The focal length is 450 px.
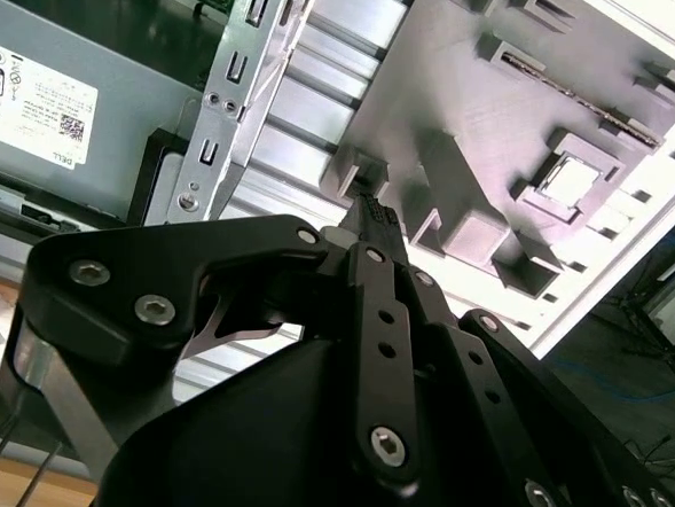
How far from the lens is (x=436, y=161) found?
33.4 centimetres

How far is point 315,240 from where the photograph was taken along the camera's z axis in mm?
120

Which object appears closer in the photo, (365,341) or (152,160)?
(365,341)

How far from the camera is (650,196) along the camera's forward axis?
0.380 m

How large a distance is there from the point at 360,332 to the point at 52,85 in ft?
0.608

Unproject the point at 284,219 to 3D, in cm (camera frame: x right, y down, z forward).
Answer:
(-1.4, -0.9, 12.0)

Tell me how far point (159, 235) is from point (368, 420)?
2.17 inches

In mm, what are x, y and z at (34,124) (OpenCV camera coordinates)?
(-135, -58, 200)

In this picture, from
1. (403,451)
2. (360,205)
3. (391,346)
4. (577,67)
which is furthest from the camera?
(577,67)

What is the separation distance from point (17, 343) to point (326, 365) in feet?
0.182

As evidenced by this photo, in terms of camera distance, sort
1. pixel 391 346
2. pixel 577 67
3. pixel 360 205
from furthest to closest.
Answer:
pixel 577 67, pixel 360 205, pixel 391 346

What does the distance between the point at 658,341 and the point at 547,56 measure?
1137 millimetres

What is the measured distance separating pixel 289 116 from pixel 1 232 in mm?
209

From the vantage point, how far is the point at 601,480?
0.081 m

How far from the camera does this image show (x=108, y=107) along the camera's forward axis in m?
0.195

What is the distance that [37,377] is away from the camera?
0.259ft

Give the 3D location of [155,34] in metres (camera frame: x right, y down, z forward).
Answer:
(-0.120, -0.144, 0.295)

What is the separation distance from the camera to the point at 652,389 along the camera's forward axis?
5.544 feet

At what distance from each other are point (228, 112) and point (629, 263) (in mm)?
396

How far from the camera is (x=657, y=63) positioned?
31.7 cm

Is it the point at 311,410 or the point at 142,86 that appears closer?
the point at 311,410

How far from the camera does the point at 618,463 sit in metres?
0.085

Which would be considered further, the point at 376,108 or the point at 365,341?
the point at 376,108
